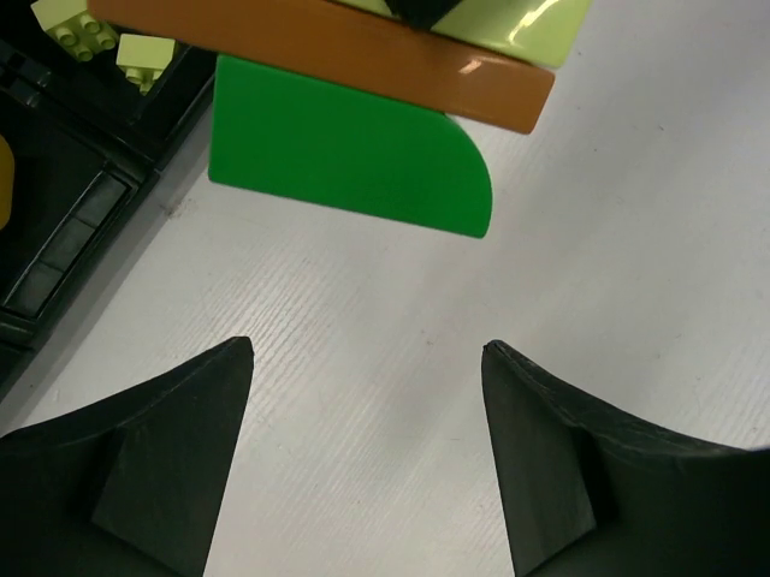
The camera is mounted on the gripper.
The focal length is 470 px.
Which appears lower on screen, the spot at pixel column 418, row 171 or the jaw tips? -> the jaw tips
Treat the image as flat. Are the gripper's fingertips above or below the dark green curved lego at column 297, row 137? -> below
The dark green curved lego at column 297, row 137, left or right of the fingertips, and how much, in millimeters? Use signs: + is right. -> -7
